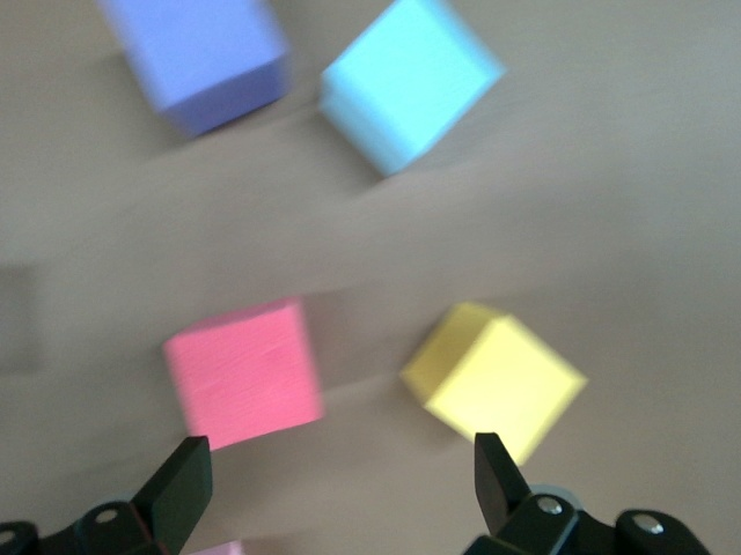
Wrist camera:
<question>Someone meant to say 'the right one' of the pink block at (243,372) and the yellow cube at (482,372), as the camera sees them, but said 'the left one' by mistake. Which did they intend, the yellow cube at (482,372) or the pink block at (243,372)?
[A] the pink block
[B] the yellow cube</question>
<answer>[B] the yellow cube</answer>
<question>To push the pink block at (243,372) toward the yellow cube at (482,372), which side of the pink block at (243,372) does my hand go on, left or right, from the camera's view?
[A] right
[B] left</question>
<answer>[B] left</answer>
